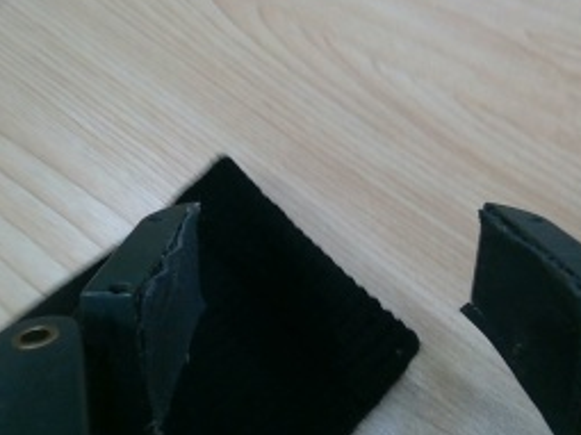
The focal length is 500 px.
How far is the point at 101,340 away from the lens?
0.217 feet

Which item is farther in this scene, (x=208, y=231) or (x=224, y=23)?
(x=224, y=23)

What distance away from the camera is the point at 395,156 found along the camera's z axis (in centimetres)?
15.8

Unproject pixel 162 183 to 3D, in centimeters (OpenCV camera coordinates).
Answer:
(-3.9, -1.1, 15.4)

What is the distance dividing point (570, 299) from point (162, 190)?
116mm

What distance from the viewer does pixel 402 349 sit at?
0.378 feet

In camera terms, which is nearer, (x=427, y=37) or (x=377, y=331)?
(x=377, y=331)

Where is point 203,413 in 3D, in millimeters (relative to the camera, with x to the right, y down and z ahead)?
(-17, 38, 98)

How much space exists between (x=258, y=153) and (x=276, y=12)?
71 mm

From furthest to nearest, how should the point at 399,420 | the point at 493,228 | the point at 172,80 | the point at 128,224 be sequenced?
the point at 172,80 > the point at 128,224 > the point at 399,420 > the point at 493,228

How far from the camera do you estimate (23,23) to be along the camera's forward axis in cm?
19.4

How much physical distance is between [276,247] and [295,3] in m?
0.118

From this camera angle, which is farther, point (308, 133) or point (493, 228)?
point (308, 133)

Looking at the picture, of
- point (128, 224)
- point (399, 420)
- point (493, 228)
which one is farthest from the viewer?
point (128, 224)

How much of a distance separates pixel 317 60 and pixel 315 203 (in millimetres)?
62

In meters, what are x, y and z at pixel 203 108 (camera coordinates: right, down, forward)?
(-0.030, -0.038, 0.169)

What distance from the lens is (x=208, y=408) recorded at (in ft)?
0.323

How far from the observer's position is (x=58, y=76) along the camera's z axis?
17.9 cm

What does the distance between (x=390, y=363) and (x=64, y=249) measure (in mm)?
96

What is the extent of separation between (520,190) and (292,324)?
0.284 ft

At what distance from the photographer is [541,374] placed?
80 millimetres

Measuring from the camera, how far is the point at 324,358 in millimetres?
103

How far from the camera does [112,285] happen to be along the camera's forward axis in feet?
0.224
